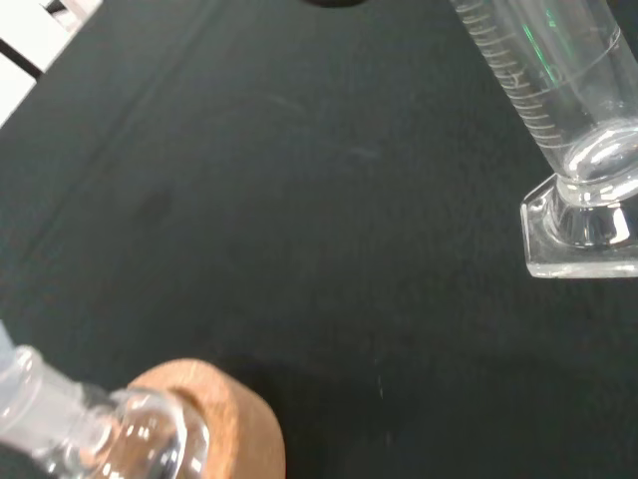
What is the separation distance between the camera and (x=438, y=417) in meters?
0.201

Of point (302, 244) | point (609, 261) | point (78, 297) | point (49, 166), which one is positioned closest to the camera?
point (609, 261)

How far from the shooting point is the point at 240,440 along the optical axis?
20.3 centimetres

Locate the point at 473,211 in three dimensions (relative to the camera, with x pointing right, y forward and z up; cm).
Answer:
(6.1, 24.4, 1.2)

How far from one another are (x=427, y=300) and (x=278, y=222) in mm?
102

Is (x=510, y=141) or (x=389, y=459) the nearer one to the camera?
(x=389, y=459)

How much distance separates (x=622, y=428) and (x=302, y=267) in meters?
0.145

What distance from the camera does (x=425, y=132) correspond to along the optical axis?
287mm

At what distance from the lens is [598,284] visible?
20.0 cm

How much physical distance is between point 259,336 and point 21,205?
1.008ft

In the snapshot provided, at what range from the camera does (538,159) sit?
243 millimetres

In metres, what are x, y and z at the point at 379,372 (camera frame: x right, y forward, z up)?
(0.021, 0.223, -0.048)

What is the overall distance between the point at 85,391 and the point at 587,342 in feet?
0.516

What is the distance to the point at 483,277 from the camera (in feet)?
0.733

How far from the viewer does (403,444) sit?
0.202 meters

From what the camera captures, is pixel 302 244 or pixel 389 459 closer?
pixel 389 459

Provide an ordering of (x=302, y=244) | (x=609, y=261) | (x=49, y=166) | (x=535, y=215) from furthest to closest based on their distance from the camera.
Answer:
1. (x=49, y=166)
2. (x=302, y=244)
3. (x=535, y=215)
4. (x=609, y=261)

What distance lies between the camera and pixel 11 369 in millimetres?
173

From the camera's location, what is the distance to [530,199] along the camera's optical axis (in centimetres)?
23.1

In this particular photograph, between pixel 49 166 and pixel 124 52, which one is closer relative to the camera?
pixel 49 166

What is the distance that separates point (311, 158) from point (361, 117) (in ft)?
0.110

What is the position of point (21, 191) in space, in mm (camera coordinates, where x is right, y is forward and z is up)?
(-243, 498, 40)

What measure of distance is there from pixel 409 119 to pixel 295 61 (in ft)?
0.401
